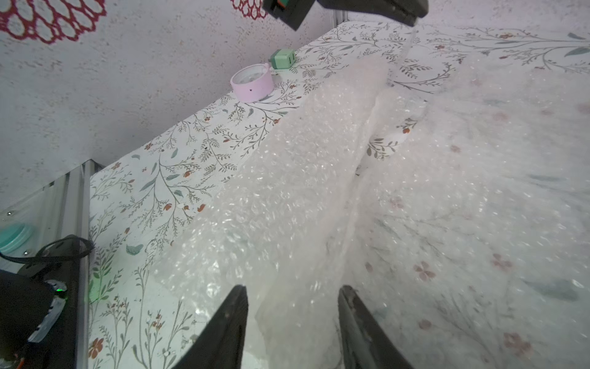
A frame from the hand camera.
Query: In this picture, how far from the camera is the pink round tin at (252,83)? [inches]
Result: 15.5 inches
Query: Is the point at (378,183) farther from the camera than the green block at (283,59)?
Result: No
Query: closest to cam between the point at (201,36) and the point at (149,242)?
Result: The point at (149,242)
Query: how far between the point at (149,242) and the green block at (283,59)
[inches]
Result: 16.4 inches
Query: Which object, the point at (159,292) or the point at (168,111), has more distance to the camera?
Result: The point at (168,111)
